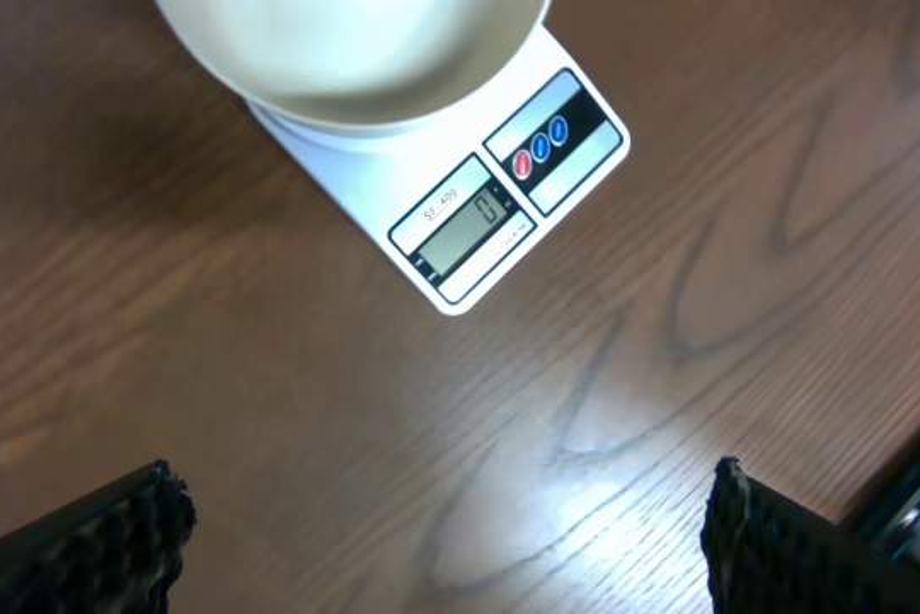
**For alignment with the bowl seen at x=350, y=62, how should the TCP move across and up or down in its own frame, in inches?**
The gripper should go 2.1 in left and 2.4 in up.

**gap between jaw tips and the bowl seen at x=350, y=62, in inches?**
It's 10.0 in.

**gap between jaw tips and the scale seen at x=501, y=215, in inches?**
It's 9.2 in.

